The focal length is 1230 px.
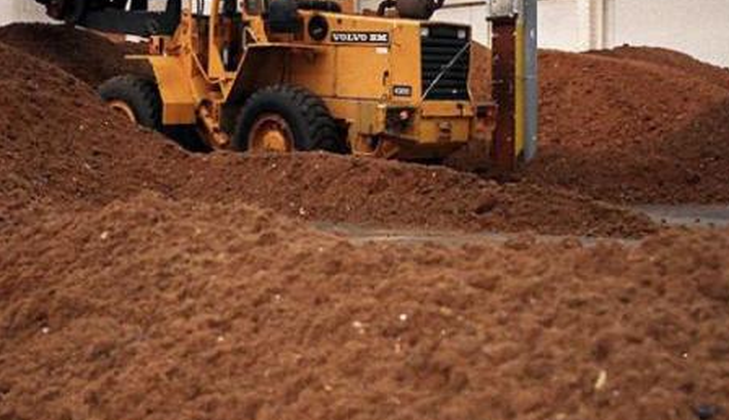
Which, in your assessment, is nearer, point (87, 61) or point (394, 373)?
point (394, 373)

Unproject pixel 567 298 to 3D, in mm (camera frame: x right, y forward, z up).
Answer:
(608, 3810, -269)

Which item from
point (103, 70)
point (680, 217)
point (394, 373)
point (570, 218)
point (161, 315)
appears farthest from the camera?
point (103, 70)

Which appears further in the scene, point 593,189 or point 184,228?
point 593,189

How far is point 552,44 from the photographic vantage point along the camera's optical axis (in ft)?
100.0

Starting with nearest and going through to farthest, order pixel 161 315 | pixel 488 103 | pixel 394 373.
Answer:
pixel 394 373 → pixel 161 315 → pixel 488 103

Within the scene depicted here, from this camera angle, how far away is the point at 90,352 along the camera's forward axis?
405cm

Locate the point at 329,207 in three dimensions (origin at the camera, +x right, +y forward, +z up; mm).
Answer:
(-266, 9213, 18)

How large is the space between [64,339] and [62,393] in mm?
309

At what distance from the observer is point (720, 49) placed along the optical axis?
27737mm

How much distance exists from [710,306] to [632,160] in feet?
30.7

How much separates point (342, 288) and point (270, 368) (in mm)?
454

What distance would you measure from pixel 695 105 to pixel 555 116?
74.0 inches

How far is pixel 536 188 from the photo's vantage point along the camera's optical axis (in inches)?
363

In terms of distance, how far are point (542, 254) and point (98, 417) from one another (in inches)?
64.4

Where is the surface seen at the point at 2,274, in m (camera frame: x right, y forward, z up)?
(-1.41, 4.67, -0.25)

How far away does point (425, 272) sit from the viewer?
4107mm

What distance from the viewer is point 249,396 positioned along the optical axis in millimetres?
3610

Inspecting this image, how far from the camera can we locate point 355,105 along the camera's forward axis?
1136 cm

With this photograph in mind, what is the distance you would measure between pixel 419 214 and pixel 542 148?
5101 mm

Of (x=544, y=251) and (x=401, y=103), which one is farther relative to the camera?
(x=401, y=103)

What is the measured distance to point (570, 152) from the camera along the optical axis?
13413 mm

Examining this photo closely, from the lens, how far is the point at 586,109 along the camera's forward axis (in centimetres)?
1719
